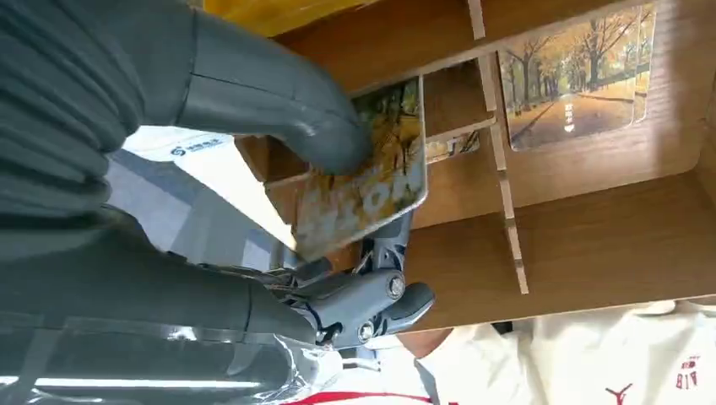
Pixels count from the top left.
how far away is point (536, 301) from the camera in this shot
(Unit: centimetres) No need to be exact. 19 centimetres.
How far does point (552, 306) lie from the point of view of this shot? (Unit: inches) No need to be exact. 7 inches.
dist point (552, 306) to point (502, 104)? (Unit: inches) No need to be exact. 4 inches.
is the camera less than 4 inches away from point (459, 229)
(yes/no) No.
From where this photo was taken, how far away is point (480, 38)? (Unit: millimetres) 127 millimetres.
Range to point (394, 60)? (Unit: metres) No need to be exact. 0.14 metres.
